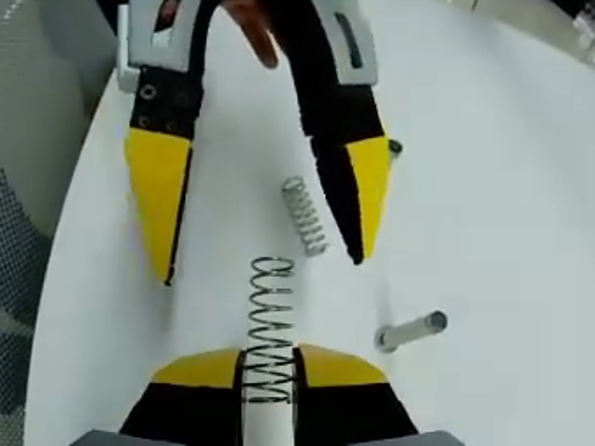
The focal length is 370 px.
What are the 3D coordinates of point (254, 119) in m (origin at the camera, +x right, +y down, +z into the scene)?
(-0.032, -0.078, 0.270)

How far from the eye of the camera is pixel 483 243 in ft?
0.891

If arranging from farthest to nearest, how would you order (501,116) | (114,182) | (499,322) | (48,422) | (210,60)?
(501,116), (210,60), (499,322), (114,182), (48,422)

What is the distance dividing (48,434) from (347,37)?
24.7 cm

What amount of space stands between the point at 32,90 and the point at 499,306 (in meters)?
0.372

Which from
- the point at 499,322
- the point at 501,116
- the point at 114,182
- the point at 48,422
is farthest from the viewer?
the point at 501,116

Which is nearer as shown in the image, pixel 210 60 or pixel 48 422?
pixel 48 422

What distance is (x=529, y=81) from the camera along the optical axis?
42.7cm

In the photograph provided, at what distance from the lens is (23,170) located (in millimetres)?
191

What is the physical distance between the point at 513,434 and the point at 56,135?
398 millimetres

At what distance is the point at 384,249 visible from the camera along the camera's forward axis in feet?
0.809

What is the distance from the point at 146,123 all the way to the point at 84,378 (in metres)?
0.147

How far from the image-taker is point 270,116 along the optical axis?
0.903 ft

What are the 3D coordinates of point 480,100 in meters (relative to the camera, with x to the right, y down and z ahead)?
(0.207, -0.130, 0.362)

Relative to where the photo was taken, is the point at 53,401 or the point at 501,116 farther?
the point at 501,116

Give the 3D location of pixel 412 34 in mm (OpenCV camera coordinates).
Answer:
(144, -222, 390)

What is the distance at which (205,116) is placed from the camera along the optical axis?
26.1cm

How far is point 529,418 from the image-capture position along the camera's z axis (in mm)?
212

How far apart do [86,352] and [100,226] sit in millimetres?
78

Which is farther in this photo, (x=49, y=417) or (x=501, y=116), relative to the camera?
(x=501, y=116)

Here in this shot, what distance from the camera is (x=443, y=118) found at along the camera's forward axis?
1.078 ft

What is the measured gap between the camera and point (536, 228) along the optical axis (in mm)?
297

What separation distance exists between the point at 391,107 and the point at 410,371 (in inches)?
8.71
